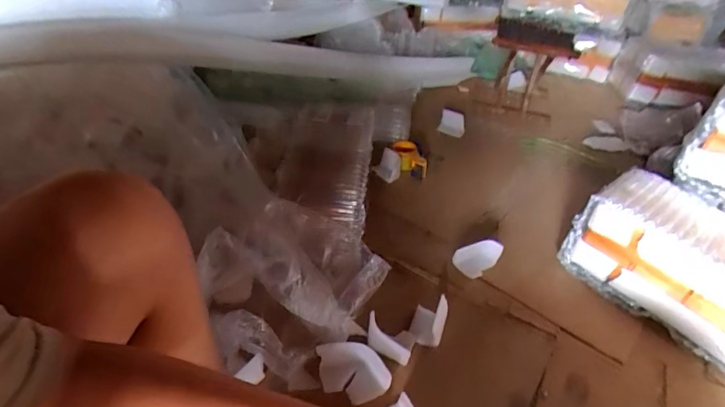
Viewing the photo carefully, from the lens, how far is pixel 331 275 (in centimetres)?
100.8

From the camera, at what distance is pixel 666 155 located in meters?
1.323

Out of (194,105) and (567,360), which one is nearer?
(567,360)

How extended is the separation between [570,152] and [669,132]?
0.367 metres

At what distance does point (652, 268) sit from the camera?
960 mm

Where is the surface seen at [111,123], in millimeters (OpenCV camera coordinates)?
(-644, -207, 1153)

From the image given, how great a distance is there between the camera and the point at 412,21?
69.20 inches

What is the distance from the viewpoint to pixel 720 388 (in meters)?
0.891

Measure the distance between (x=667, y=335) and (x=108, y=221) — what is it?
109.1cm

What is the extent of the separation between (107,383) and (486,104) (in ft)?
5.186

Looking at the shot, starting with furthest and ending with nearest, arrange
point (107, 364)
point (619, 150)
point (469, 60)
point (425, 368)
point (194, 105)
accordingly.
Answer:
1. point (469, 60)
2. point (619, 150)
3. point (194, 105)
4. point (425, 368)
5. point (107, 364)

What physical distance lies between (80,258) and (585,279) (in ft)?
3.437

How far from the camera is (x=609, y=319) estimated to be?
101.5cm

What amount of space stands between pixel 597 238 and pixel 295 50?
94.1cm

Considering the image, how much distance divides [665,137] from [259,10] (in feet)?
4.562

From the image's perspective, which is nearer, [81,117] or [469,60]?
[81,117]

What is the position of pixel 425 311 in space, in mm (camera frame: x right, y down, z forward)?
(138, 235, 979)

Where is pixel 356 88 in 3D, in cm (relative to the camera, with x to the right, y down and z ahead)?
(-2.0, -39.2, 153.1)

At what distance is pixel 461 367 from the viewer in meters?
0.914

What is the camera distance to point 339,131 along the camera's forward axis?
47.27 inches

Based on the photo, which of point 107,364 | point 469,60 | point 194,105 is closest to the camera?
point 107,364

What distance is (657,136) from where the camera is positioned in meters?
1.536

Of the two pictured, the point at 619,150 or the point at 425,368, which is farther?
the point at 619,150
